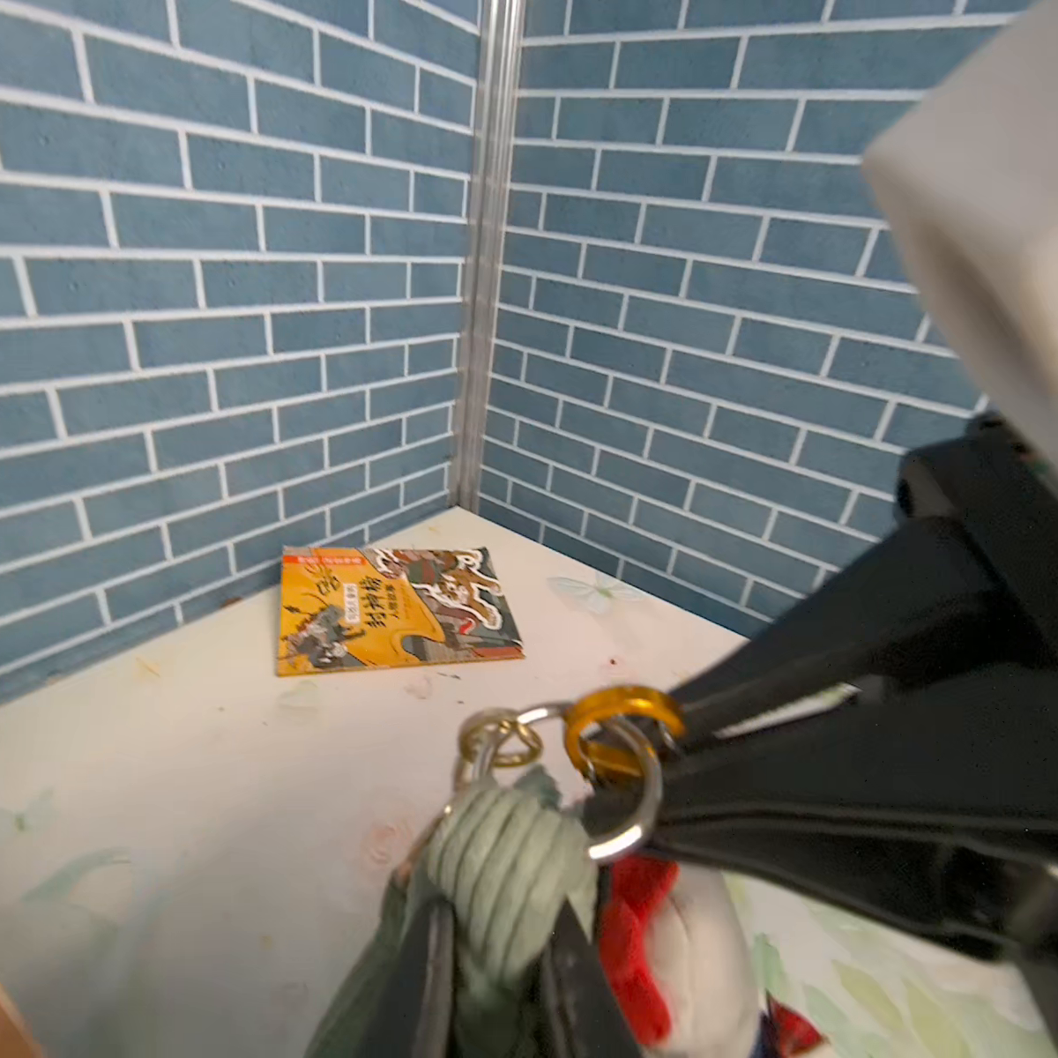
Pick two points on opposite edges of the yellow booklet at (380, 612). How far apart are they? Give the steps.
Physical size ≈ 22.5 cm
Opposite edges: (280, 612), (510, 612)
Size in pixels = 510 − 280 = 230 px
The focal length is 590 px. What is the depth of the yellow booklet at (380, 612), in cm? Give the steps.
Distance = focal length × physical size ÷ size in pixels = 590 × 22.5 ÷ 230 = 57.7 cm
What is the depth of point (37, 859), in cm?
35.8
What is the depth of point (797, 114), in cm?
52.1
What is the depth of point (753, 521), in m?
0.648
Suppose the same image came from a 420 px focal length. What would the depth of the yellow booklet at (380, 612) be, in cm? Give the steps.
Distance = focal length × physical size ÷ size in pixels = 420 × 22.5 ÷ 230 = 41.1 cm
